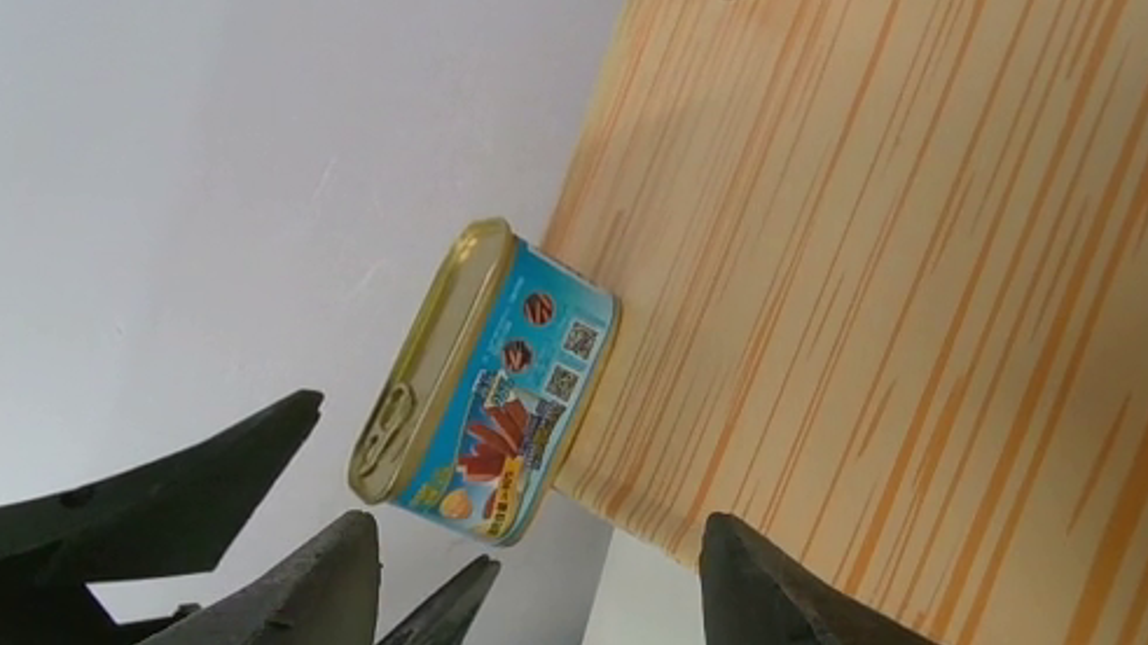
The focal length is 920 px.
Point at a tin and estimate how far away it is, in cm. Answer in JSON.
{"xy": [482, 403], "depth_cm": 28.5}
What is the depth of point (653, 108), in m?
0.339
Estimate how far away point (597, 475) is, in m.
0.281
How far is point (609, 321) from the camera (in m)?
0.301
